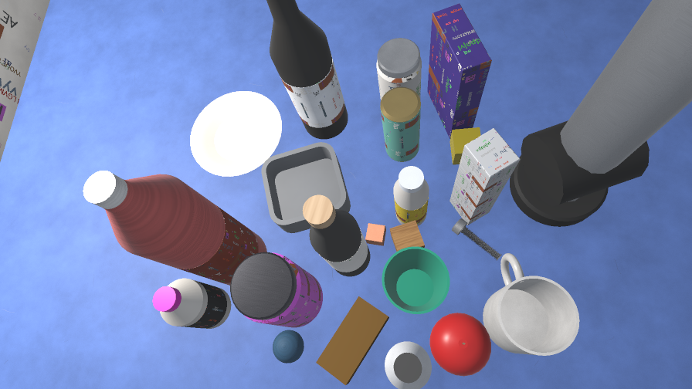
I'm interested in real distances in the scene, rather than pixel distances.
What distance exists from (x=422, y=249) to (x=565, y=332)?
0.607 ft

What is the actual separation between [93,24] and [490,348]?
95.5 cm

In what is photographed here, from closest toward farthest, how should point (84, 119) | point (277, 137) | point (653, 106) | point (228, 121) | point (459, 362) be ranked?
point (653, 106)
point (459, 362)
point (277, 137)
point (228, 121)
point (84, 119)

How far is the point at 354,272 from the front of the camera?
581mm

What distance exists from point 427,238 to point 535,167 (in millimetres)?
178

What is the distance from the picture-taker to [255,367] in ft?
1.918

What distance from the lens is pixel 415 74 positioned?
555 millimetres

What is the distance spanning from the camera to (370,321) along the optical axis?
55.5 cm

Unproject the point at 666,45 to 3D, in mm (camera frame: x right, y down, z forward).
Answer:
(225, -105, 292)

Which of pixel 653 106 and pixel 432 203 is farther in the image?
pixel 432 203

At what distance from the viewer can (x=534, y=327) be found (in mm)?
546

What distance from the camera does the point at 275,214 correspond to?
609mm

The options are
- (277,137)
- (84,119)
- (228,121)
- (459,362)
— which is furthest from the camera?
(84,119)

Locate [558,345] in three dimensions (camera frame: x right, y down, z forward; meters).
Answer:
(0.238, 0.169, 0.464)

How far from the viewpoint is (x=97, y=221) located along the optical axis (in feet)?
2.303

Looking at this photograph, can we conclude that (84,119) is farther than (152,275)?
Yes

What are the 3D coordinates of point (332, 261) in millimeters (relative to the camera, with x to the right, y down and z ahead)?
(-16, 80, 498)

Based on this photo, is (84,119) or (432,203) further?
(84,119)

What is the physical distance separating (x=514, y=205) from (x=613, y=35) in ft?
1.125

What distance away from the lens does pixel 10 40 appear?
2.657 ft

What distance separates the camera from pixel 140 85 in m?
0.789

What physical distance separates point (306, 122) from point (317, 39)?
164 millimetres

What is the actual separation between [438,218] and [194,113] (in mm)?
468
